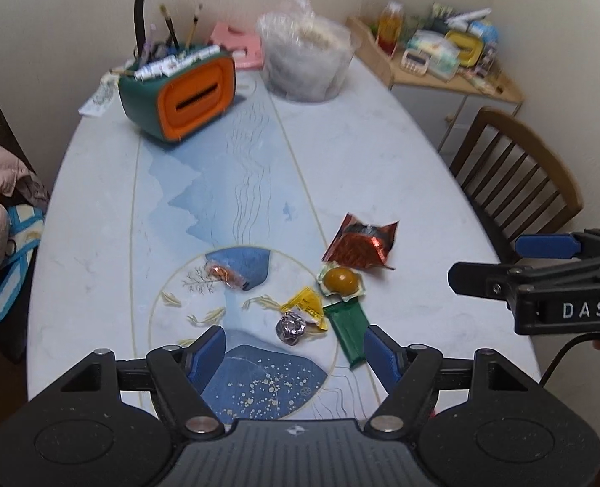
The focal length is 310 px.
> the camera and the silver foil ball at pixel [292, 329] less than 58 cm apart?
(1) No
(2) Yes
(2) Yes
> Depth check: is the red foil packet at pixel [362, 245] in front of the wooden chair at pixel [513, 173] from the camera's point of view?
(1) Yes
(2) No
(1) Yes
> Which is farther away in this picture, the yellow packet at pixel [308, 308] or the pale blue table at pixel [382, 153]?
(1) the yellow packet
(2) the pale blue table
(2) the pale blue table
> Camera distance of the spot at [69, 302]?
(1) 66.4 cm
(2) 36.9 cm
(2) 36.9 cm
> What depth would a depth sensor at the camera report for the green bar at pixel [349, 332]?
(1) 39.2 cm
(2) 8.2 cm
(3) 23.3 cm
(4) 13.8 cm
(1) 39.2 cm
